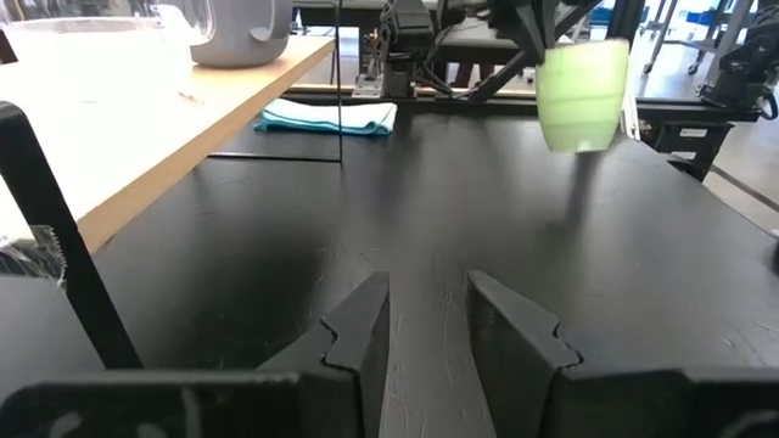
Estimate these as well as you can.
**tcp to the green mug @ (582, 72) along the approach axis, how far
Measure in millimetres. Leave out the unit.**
313

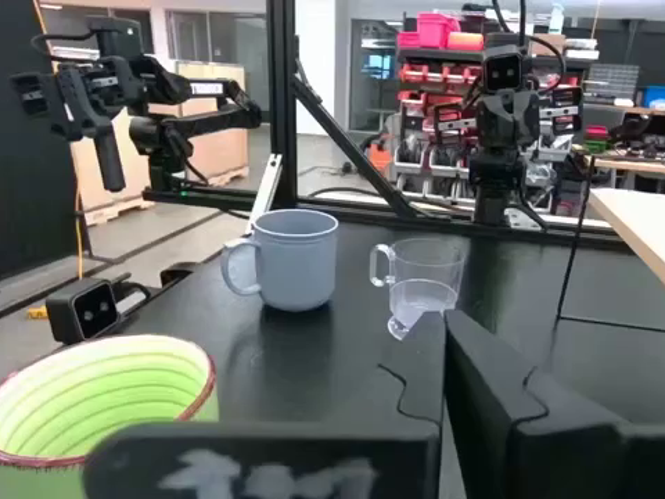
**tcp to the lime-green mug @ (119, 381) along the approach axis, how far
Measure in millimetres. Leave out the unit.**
92

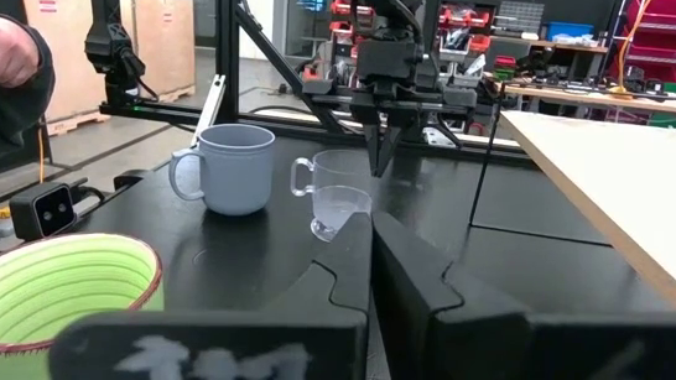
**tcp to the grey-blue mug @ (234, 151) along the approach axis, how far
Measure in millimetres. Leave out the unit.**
311

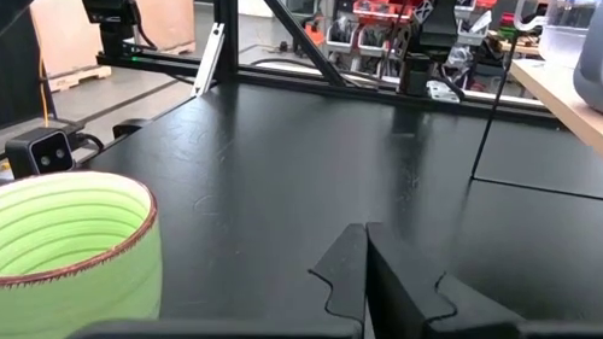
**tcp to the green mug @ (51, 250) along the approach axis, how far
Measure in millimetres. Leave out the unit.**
86

